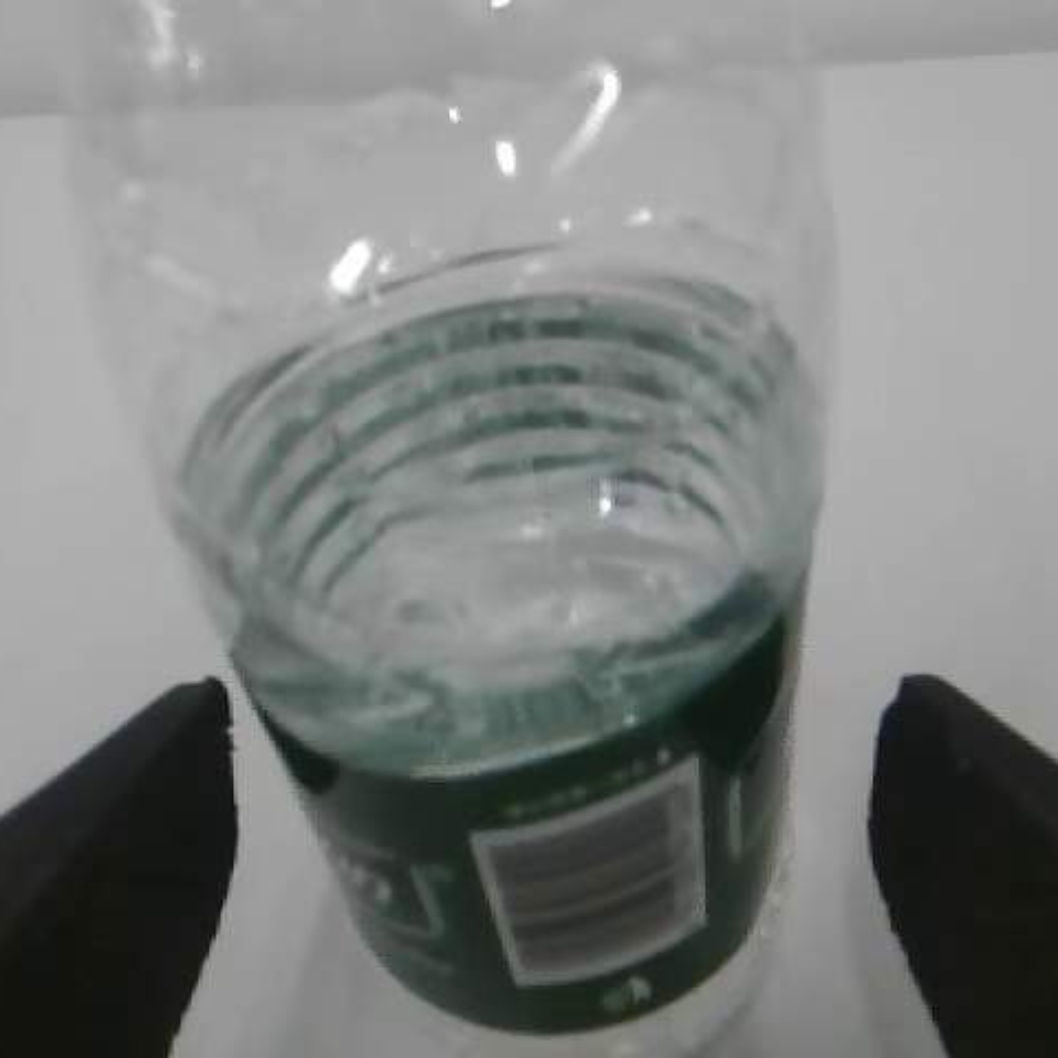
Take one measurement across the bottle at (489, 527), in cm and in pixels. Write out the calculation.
Real span ≈ 13.2 cm
Endpoints: (175, 527), (814, 527)
Span in the image = 814 - 175 = 639 px
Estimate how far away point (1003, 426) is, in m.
0.22
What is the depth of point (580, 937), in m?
0.10
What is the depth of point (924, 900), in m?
0.11
